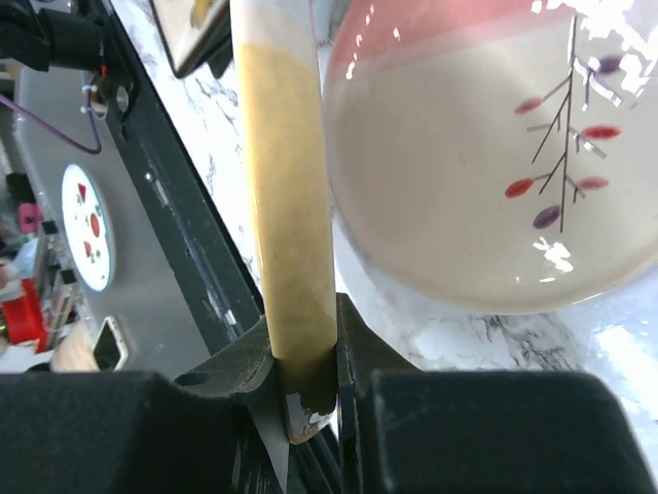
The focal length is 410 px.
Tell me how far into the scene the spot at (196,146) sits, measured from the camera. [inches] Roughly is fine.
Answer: I'd say 16 inches.
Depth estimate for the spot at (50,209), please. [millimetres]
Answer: The spot at (50,209) sits about 836 millimetres away.
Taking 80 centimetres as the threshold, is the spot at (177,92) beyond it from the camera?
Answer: No
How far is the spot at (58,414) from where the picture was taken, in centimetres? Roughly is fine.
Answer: I'd say 3 centimetres.
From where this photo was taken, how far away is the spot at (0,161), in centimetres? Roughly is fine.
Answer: 198 centimetres.
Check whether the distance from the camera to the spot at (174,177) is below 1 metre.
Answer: Yes
